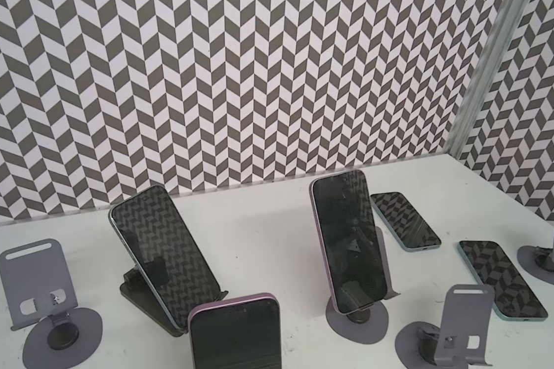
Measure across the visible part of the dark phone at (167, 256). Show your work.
Actual span: about 7.1 cm
Opposite edges: (140, 273), (194, 241)
Span in pixels = sqrt((194 - 140)^2 + (273 - 241)^2) = 63 px
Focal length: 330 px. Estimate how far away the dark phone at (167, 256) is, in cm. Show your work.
Depth = focal length * actual span / span in pixels = 330 * 7.1 / 63 = 37.2 cm
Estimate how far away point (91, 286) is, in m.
0.459
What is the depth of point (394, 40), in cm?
61.6
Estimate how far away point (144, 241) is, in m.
0.362
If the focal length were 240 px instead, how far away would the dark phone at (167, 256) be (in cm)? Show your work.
Depth = focal length * actual span / span in pixels = 240 * 7.1 / 63 = 27.0 cm
